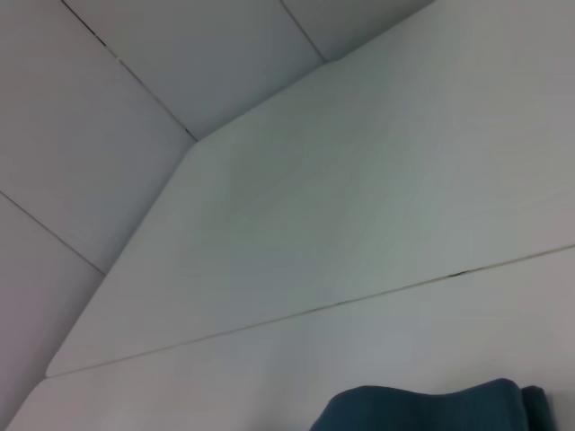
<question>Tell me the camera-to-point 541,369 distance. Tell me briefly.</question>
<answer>The depth of point 541,369 is 12.3 inches.</answer>
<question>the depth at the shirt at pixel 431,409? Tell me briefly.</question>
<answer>The shirt at pixel 431,409 has a depth from the camera of 11.4 inches.</answer>
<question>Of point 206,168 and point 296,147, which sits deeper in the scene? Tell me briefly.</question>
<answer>Of point 206,168 and point 296,147, the more distant from the viewpoint is point 206,168.</answer>
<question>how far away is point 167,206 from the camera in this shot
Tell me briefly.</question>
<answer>Point 167,206 is at a depth of 39.9 inches.</answer>
